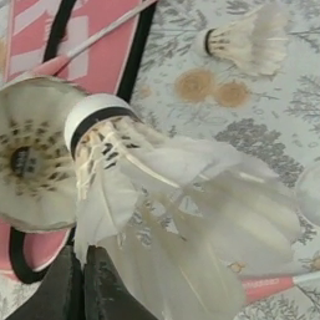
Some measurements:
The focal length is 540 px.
Distance of the surface at (75,76) from the lens? Round it. Reply in plain English. The surface at (75,76) lies at roughly 59 cm from the camera.
Need depth of the surface at (60,75) from the camera. Round it. Reply in plain English. Seen from the camera, the surface at (60,75) lies at a depth of 60 cm.
distance camera the surface at (285,312)
Round it. Reply in plain English. The photo places the surface at (285,312) at a depth of 44 cm.
What is the direct line distance between the surface at (59,112) and the surface at (76,134)? Round it. Reply in plain English. A straight line from the surface at (59,112) to the surface at (76,134) would be 7 cm long.
